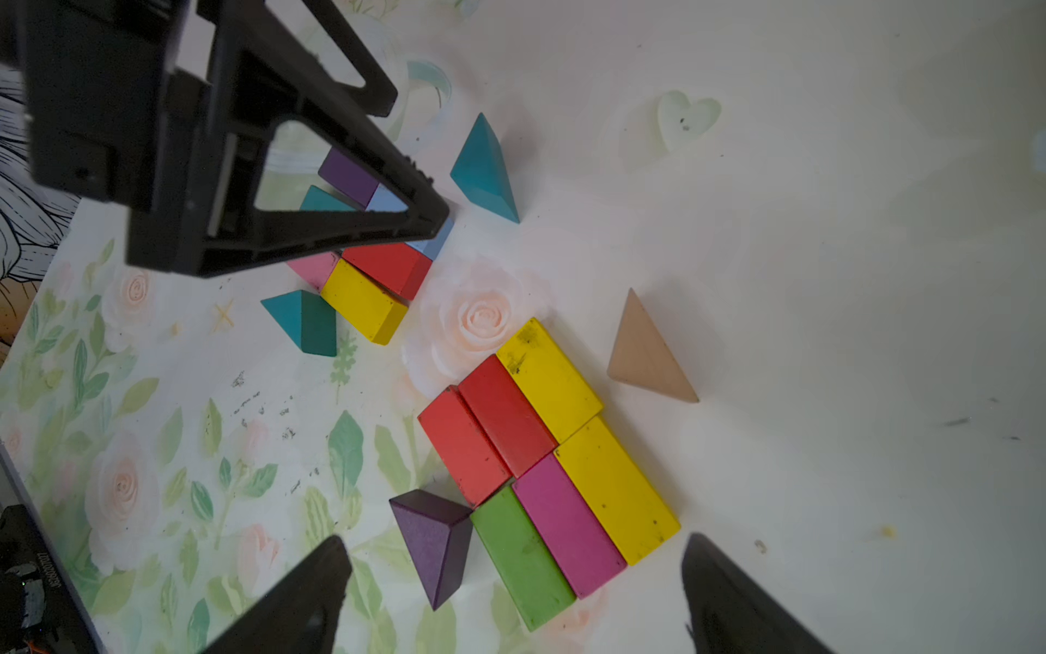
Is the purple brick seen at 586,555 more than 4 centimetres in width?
No
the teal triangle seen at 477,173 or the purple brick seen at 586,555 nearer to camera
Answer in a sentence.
Of the purple brick seen at 586,555 and the teal triangle seen at 477,173, the one nearer the lens is the purple brick.
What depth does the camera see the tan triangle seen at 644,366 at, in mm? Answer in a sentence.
The tan triangle seen at 644,366 has a depth from the camera of 174 millimetres.
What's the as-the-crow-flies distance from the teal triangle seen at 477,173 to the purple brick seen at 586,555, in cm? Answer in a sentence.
The distance separating the teal triangle seen at 477,173 and the purple brick seen at 586,555 is roughly 19.9 centimetres.
